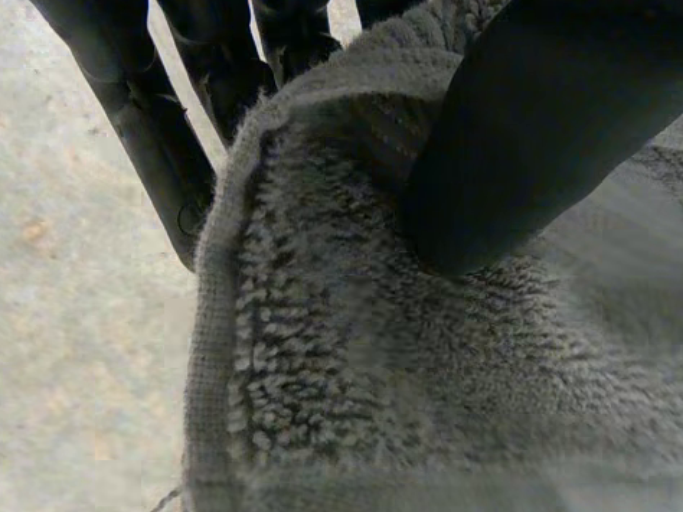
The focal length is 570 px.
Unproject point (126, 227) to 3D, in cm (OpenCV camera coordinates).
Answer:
(-26.5, -3.6, 71.2)

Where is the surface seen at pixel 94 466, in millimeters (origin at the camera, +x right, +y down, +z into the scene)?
(-294, 251, 687)

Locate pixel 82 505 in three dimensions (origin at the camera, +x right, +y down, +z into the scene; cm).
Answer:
(-30.5, 29.5, 68.1)

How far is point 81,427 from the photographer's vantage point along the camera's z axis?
684 millimetres

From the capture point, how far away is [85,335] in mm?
691

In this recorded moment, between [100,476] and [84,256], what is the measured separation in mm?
265

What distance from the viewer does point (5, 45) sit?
0.674 metres

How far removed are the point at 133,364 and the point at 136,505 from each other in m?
0.172

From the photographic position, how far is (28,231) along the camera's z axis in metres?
0.675

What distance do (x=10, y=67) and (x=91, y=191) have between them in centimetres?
16.5

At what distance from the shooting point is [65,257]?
0.688 m

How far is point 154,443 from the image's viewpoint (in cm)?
71.1

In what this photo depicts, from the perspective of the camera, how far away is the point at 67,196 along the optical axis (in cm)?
69.1

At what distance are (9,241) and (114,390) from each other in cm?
21.1

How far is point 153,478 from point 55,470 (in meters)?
0.110

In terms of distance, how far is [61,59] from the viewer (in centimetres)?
69.2

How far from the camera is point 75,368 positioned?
68.5cm

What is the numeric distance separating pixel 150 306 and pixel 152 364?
0.235 ft
